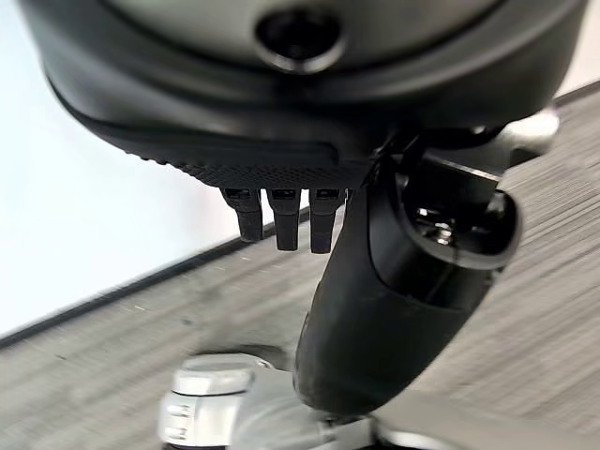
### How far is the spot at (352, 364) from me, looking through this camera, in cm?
8.9cm

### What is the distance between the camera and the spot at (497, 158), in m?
0.057m

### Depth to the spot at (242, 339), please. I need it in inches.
23.0in

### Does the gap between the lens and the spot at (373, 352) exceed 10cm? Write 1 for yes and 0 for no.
0

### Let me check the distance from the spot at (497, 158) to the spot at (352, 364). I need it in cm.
6.9cm

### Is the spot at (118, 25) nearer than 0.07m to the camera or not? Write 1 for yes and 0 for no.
1

